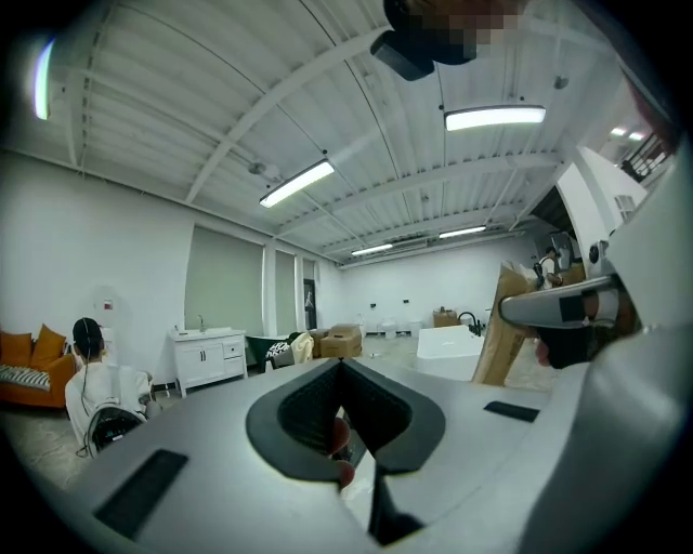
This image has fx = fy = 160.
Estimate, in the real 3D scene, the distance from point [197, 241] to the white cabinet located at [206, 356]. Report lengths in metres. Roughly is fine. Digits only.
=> 1.8
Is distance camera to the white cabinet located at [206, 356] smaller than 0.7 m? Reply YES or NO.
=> NO
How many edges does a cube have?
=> Twelve edges
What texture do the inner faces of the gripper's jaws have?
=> They have a fine, bumpy, grid-like texture.
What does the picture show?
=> A wide-angle view past a gripper's dark jaws shows a large white-walled room with furniture, cardboard boxes and a few people.
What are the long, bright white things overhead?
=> They are ceiling lights.
